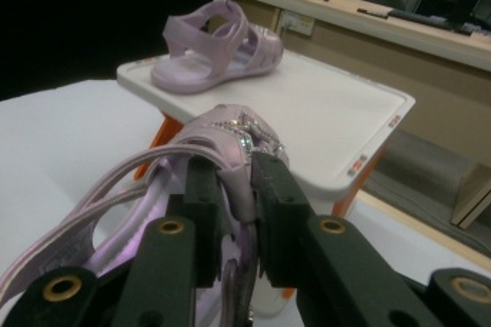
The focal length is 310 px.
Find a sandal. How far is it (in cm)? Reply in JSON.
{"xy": [211, 53], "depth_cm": 26.5}
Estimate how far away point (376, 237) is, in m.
0.41
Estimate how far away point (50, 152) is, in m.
0.45
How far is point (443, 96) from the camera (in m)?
1.29
